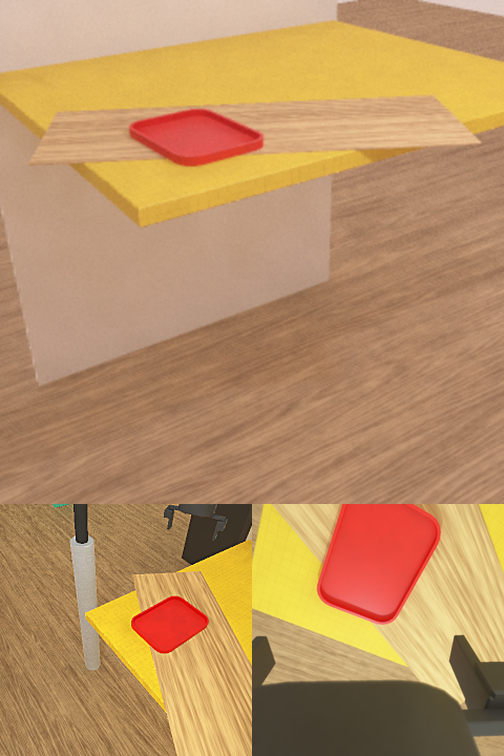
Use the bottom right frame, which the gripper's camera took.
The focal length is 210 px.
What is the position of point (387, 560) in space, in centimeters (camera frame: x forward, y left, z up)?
(34.5, -1.6, 11.2)

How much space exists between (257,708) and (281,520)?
34.0cm

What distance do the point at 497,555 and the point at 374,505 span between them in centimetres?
21.4

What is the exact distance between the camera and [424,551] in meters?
0.337

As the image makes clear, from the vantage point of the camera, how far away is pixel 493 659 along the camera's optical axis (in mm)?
464

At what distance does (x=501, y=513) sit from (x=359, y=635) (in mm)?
312

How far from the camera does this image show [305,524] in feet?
1.050

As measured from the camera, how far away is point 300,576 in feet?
1.193

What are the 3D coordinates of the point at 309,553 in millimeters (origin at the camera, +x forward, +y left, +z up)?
(344, 107, 120)

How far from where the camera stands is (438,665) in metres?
0.472

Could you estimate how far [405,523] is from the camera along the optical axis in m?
0.315

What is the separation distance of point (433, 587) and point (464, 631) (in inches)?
4.79

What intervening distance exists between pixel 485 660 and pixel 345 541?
380 millimetres

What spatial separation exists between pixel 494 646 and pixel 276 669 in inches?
58.29

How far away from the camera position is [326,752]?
0.134 feet

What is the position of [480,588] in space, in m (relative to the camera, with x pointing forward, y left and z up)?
(0.373, -0.186, 0.074)

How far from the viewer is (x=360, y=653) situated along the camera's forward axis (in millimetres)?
1468

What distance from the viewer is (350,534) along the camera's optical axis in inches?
12.74

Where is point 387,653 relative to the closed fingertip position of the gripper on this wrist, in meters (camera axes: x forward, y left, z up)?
(0.339, -0.028, -0.041)
